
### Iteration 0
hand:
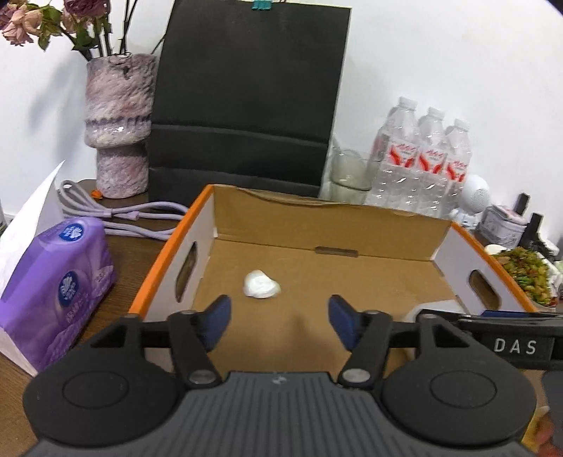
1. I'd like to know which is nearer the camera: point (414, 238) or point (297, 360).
point (297, 360)

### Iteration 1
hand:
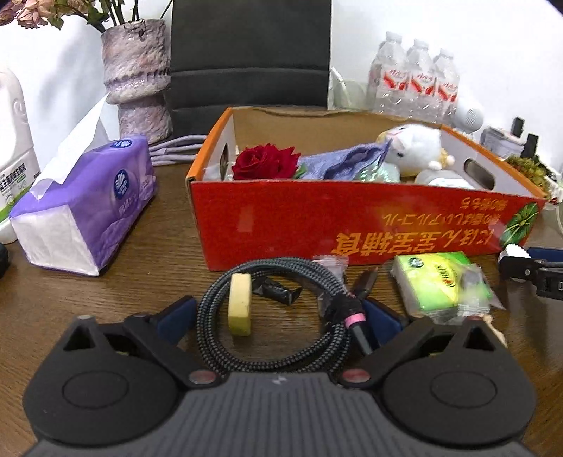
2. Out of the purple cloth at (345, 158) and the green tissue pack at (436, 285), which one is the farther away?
purple cloth
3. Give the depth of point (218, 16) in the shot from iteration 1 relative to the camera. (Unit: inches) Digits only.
11.5
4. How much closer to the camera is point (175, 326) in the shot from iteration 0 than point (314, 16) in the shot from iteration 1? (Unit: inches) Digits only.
8.1
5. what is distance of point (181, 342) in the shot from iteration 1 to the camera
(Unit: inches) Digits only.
5.3
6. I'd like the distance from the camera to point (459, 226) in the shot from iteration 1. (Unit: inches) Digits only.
6.7
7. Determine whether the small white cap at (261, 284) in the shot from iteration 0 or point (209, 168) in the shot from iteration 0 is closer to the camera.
small white cap at (261, 284) in the shot from iteration 0
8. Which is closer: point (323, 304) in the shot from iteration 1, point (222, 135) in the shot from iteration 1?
point (323, 304) in the shot from iteration 1
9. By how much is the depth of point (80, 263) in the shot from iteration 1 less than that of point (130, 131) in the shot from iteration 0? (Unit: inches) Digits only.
6.8
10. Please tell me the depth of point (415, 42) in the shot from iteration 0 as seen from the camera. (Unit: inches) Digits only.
13.2
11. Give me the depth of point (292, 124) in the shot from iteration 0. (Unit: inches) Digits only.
12.8
